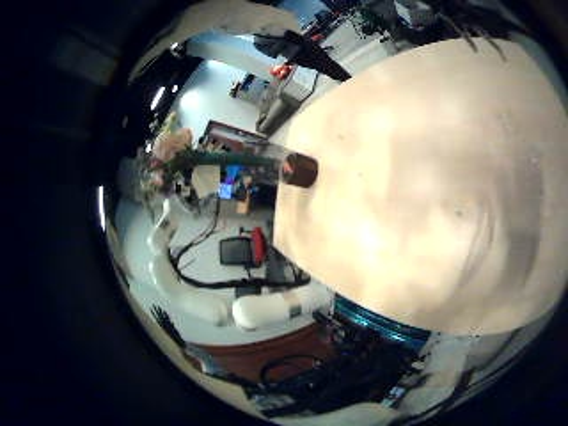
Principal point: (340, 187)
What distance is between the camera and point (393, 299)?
218mm

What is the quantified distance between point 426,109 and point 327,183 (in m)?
0.34

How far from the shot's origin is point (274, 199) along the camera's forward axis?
2098mm

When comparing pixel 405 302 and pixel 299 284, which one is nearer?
pixel 405 302

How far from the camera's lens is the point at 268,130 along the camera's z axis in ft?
10.76

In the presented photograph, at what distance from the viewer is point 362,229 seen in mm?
305

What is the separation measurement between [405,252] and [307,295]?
0.36 metres

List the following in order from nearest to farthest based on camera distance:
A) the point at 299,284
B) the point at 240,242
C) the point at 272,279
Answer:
the point at 272,279
the point at 299,284
the point at 240,242

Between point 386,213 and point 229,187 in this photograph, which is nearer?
point 386,213

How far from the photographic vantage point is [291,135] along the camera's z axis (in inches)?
27.39

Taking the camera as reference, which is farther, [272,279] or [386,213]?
[272,279]

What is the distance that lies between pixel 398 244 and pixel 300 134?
625mm

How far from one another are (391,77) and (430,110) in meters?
0.19

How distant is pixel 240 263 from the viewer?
56.20 inches

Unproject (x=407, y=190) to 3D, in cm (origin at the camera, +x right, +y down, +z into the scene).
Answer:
(13.3, 0.6, 25.0)

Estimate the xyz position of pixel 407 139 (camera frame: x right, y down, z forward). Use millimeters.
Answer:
(145, -106, 264)

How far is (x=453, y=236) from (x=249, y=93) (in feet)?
15.40

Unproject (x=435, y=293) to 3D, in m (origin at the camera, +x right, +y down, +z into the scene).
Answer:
(0.175, 0.196, 0.167)

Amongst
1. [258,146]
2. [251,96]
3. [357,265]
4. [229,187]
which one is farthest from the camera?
[251,96]

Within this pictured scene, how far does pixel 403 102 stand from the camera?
27.7 centimetres

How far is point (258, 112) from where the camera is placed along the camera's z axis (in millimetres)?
3309

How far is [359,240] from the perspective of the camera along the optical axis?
30.6 cm

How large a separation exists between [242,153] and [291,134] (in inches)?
17.79
